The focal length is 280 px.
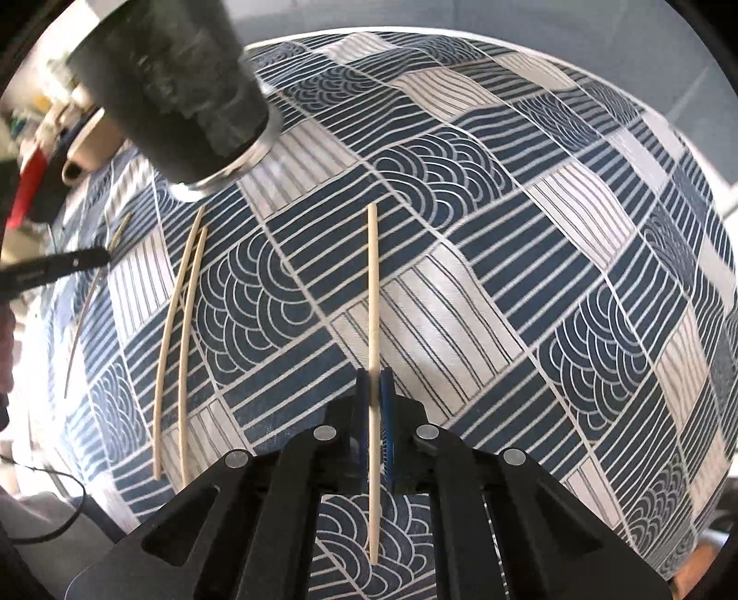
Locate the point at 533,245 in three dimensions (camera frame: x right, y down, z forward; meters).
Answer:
(0.095, -0.035, 0.141)

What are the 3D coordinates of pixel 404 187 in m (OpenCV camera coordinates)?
(0.022, -0.072, 0.159)

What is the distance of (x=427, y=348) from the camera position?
13.3 centimetres

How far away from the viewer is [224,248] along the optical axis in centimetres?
16.2

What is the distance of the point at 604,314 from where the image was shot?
0.125 meters

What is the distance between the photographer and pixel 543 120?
0.552 feet

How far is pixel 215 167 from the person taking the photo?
0.539 feet

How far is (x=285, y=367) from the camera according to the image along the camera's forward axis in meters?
0.138

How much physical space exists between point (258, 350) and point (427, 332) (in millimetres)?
88

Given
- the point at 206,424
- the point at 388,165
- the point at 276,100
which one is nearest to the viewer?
the point at 206,424

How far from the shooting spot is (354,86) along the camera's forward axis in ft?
0.643

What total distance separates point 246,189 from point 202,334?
102mm

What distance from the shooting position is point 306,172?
0.559 feet

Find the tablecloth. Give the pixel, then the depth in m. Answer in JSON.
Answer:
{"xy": [508, 254], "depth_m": 0.141}

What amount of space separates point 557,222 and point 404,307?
114 millimetres

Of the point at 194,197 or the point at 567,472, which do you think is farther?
the point at 194,197

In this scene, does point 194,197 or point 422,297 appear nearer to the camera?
point 422,297

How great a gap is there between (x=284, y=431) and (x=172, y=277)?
13.0 cm
